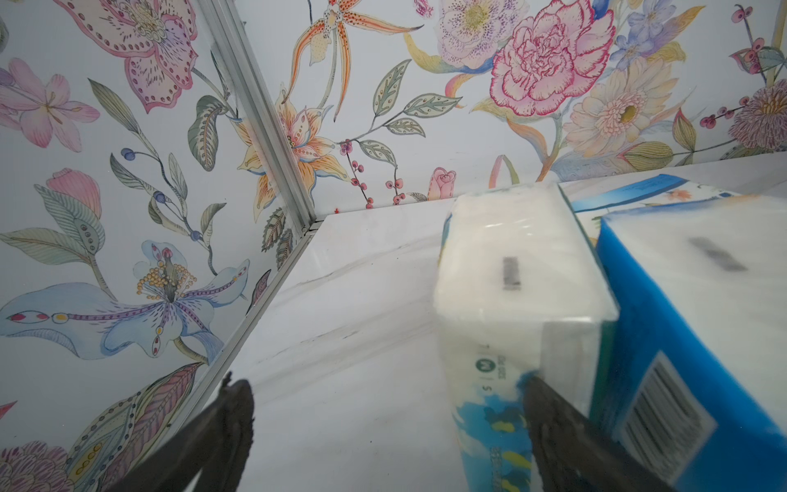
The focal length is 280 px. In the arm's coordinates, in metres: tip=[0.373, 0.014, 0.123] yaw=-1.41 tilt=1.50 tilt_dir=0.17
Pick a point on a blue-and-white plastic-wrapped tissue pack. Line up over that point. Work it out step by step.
Blue-and-white plastic-wrapped tissue pack: at (526, 306)
Spot straight below the gripper: below the image
Gap right in the image: about 0.046 m
Gap up in the image: about 0.002 m
Image right, in the arm's axes = (cos(yaw), sin(yaw)) = (cos(-1.41), sin(-1.41)) = (0.160, -0.987)
Image up, in the arm's axes = (-sin(yaw), cos(yaw)) = (0.987, 0.160)
Move = gap right * image right + gap up * image up = 0.046 * (0.160, -0.987) + 0.002 * (0.987, 0.160) = (0.009, -0.045) m
Goal = tip + move = (0.373, 0.014) + (0.009, -0.045) = (0.382, -0.031) m
Distance to move = sqrt(0.009^2 + (-0.045)^2) = 0.046 m
Already lined up (within 0.02 m)? 0.046 >= 0.02, so no
